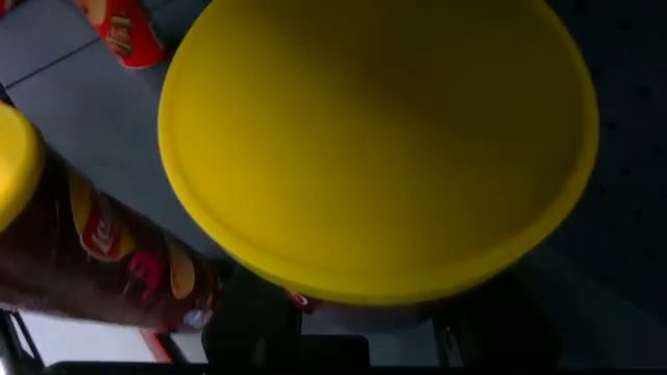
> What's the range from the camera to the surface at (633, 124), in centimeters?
about 18.4 cm
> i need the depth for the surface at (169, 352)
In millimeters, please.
about 266 mm
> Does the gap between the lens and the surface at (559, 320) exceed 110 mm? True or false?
true
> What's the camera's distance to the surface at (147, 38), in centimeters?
about 40.1 cm
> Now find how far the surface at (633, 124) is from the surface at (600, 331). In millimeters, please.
about 166 mm
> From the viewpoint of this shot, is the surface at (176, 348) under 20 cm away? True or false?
false
